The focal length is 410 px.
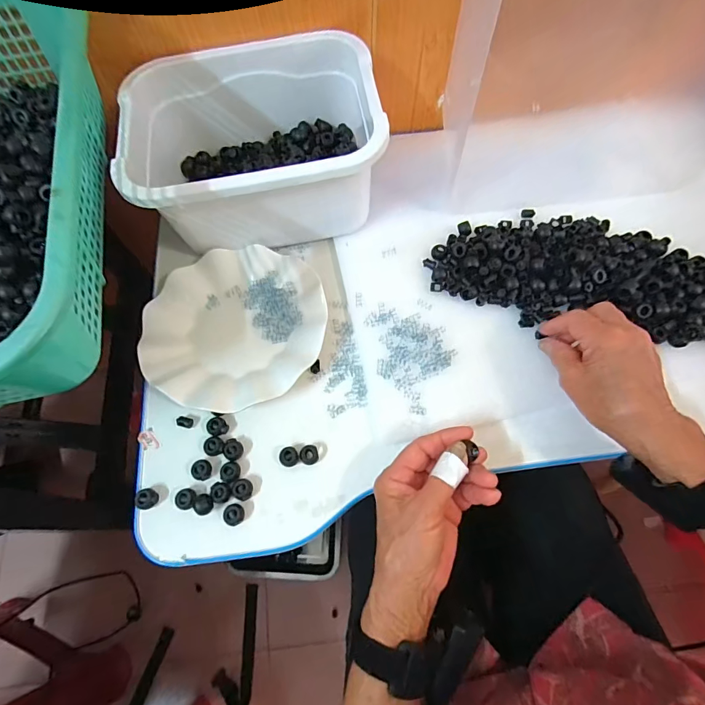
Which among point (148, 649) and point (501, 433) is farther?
point (148, 649)

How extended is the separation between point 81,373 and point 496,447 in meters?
0.354

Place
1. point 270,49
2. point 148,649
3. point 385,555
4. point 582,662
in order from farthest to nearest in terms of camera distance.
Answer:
point 148,649 → point 270,49 → point 582,662 → point 385,555

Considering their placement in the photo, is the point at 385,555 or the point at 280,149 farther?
the point at 280,149

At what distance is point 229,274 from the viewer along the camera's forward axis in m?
0.450

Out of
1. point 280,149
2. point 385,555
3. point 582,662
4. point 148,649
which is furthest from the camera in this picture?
point 148,649

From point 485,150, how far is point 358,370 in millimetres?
378

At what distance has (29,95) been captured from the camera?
389mm

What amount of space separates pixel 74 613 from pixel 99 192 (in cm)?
104.9

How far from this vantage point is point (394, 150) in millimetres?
506

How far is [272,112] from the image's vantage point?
19.05 inches

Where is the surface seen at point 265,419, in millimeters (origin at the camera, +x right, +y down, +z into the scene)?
(-85, 65, 397)

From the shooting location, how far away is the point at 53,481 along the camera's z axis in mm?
480

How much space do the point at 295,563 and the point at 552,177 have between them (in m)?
0.878

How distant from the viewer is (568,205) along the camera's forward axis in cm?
54.3

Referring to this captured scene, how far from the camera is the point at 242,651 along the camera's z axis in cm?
86.3

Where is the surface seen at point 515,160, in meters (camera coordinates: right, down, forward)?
(0.224, -0.263, 0.559)

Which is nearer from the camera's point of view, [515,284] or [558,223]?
[515,284]

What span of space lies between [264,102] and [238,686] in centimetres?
104.5

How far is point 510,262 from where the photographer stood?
1.393ft

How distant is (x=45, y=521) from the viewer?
1.543 ft

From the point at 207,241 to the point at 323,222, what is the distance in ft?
0.418

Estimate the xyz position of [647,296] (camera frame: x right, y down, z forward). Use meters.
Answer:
(0.299, -0.056, 0.414)
